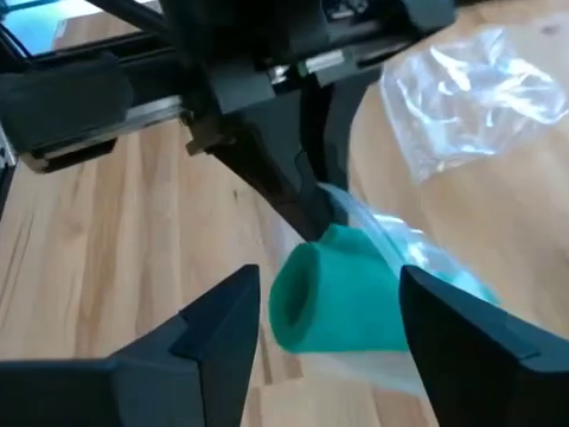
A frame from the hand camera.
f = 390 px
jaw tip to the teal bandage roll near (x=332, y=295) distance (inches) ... 1
